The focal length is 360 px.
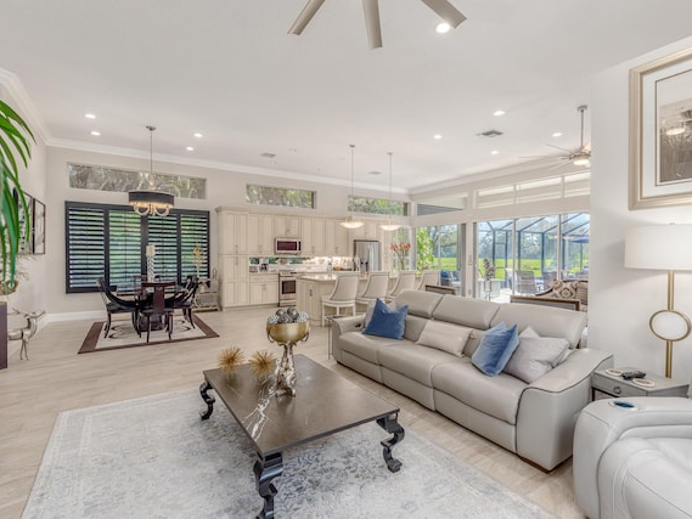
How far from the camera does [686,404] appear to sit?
1867 mm

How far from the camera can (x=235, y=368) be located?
2.97 metres

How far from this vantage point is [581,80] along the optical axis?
4.30 metres

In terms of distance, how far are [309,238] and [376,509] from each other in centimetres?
782

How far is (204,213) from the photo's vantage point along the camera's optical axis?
27.4 ft

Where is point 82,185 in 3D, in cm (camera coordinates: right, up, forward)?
(-516, 145, 721)

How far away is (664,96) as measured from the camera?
2485 millimetres

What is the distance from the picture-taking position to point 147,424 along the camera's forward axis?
2897 millimetres

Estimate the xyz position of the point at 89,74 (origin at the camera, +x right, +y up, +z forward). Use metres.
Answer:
(-3.03, 2.18, 4.35)

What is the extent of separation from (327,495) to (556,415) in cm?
145

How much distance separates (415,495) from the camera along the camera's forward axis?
2077 mm

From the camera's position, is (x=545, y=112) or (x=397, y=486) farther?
(x=545, y=112)

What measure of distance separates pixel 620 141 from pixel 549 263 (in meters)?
6.01

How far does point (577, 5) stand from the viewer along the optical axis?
300 centimetres

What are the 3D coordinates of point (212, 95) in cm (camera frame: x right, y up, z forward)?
(-179, 220, 489)

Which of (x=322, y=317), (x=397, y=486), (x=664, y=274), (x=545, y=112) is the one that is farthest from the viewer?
(x=322, y=317)

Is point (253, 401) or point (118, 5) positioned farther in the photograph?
point (118, 5)

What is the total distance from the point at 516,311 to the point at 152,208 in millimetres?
6124

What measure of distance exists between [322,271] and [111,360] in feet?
19.4

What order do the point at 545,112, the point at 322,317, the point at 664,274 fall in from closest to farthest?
1. the point at 664,274
2. the point at 545,112
3. the point at 322,317

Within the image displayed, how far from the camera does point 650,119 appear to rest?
101 inches

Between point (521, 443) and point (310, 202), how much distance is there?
839cm

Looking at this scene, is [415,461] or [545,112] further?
[545,112]
